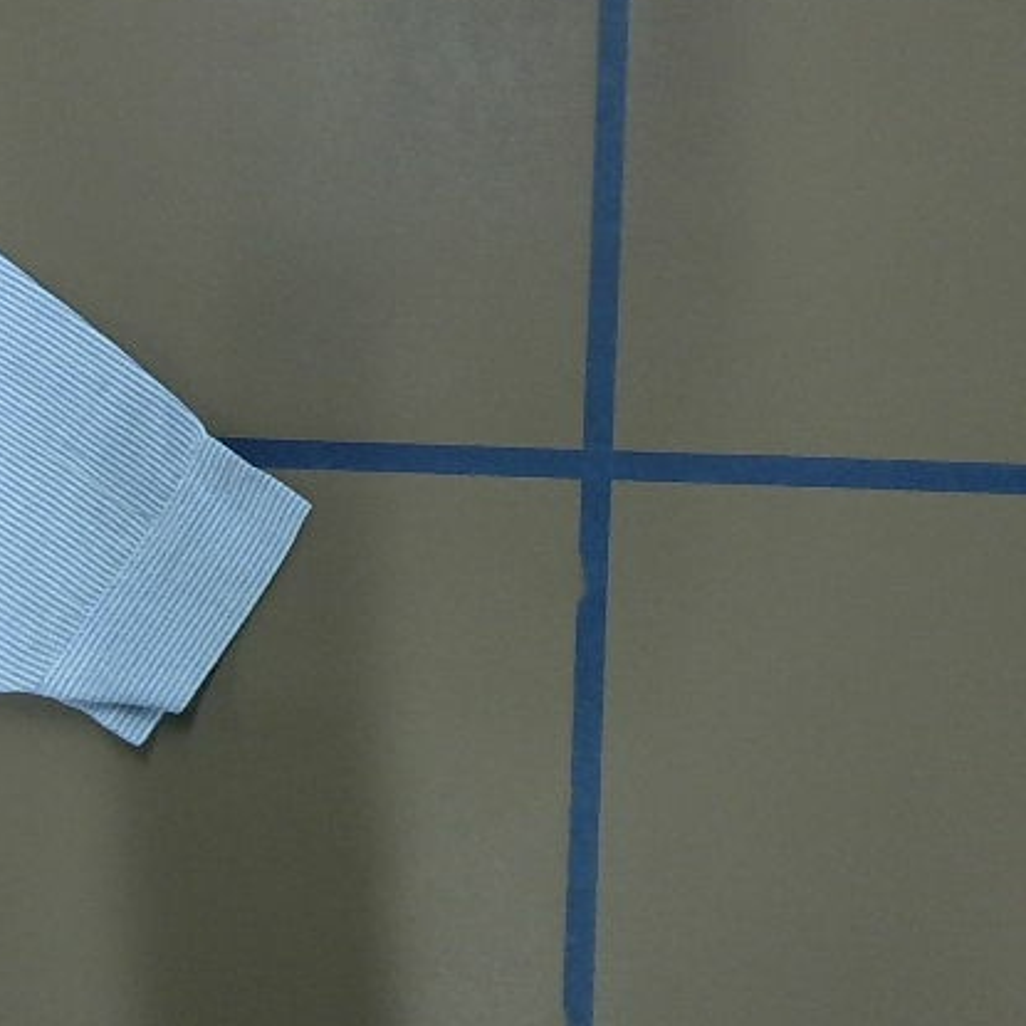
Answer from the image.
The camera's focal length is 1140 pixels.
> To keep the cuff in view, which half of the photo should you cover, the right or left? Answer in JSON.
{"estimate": "right"}
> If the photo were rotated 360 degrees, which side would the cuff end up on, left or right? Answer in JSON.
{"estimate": "left"}
